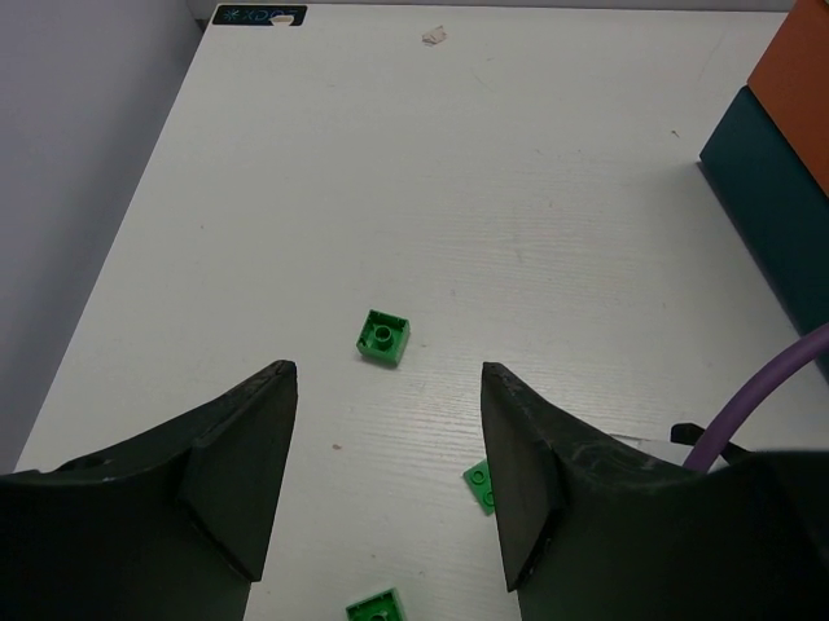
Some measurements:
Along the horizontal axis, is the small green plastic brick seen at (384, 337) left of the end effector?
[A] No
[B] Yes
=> B
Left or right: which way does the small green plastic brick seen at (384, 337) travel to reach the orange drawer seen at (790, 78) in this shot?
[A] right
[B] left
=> A
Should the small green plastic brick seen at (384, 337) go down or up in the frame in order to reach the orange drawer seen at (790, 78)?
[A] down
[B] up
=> B
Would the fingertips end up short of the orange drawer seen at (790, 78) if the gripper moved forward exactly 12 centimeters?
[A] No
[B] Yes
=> B
